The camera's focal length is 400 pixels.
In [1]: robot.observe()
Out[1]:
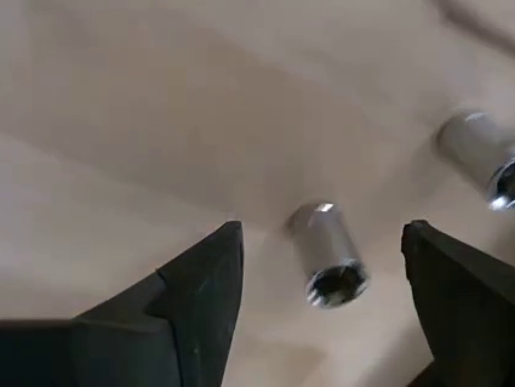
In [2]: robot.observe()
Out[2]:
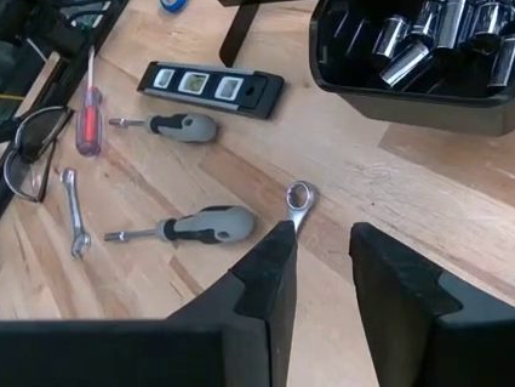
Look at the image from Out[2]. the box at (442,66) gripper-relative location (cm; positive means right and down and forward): 7, -3, 12
